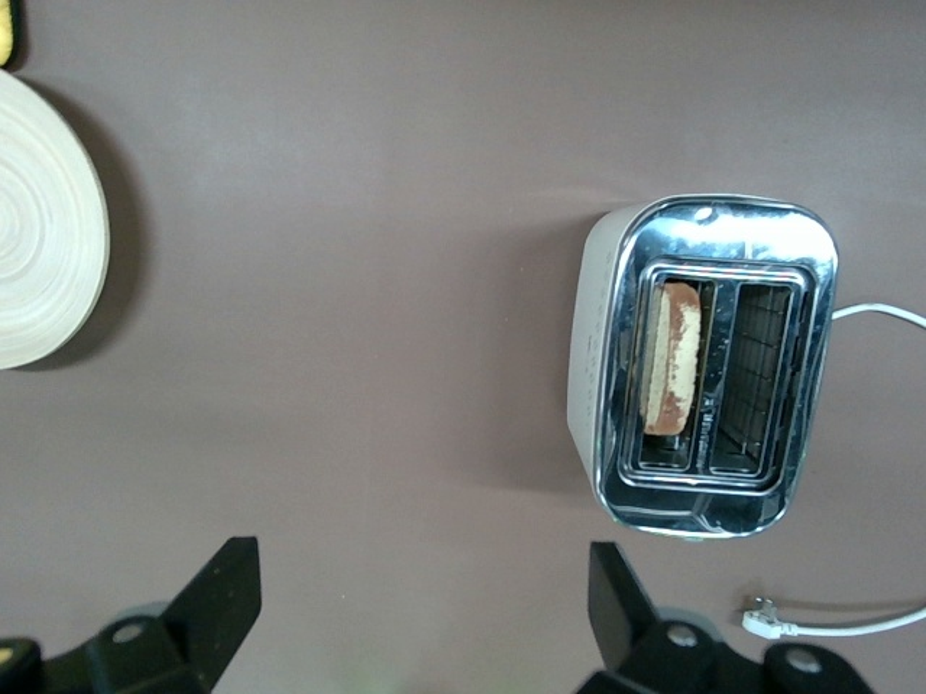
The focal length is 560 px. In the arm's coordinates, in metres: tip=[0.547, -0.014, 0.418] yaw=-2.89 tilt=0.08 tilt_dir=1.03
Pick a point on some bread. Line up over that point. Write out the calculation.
Bread: at (673, 331)
Spot straight below the gripper: (475, 337)
Error right in the picture ~ 0.133 m
Error up in the picture ~ 0.035 m
Picture right, in the arm's axes = (cos(yaw), sin(yaw)) = (cos(-2.89), sin(-2.89)) = (-0.969, -0.249)
Picture up, in the arm's axes = (-sin(yaw), cos(yaw)) = (0.249, -0.969)
Move = error right * picture right + error up * picture up = 0.133 * (-0.969, -0.249) + 0.035 * (0.249, -0.969) = (-0.120, -0.067) m
New position = tip + move = (0.547, -0.014) + (-0.120, -0.067) = (0.427, -0.081) m
Length of the move = sqrt((-0.120)**2 + (-0.067)**2) = 0.137 m
Lined up before the move (within 0.02 m)? 0.137 >= 0.02, so no
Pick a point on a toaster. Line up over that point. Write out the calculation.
Toaster: at (757, 256)
Spot straight below the gripper: (475, 337)
Error right in the picture ~ 0.196 m
Error up in the picture ~ 0.082 m
Picture right, in the arm's axes = (cos(yaw), sin(yaw)) = (cos(-2.89), sin(-2.89)) = (-0.969, -0.249)
Picture up, in the arm's axes = (-sin(yaw), cos(yaw)) = (0.249, -0.969)
Move = error right * picture right + error up * picture up = 0.196 * (-0.969, -0.249) + 0.082 * (0.249, -0.969) = (-0.170, -0.128) m
New position = tip + move = (0.547, -0.014) + (-0.170, -0.128) = (0.377, -0.142) m
Length of the move = sqrt((-0.170)**2 + (-0.128)**2) = 0.213 m
Lined up before the move (within 0.02 m)? 0.213 >= 0.02, so no
